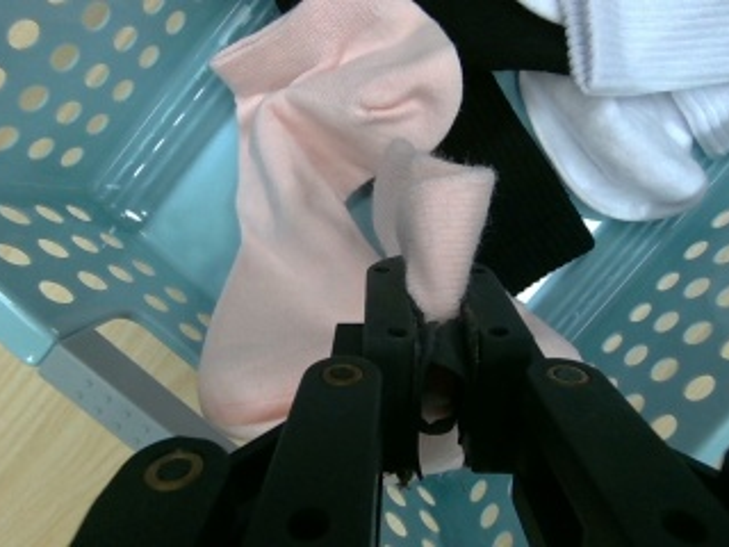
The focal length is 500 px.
Question: Is it the point at <187, 240> or the pink sock at <333, 112> that's closer to the camera? Format: JSON
Answer: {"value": "pink sock at <333, 112>"}

Question: Can you tell how far the white socks at <641, 103> is from the camera? Report lengths in cm. Format: JSON
Answer: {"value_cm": 17.6}

Question: Of the point at <285, 349> and the black sock at <520, 215>, which is a longer way from the camera? Format: JSON
Answer: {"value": "black sock at <520, 215>"}

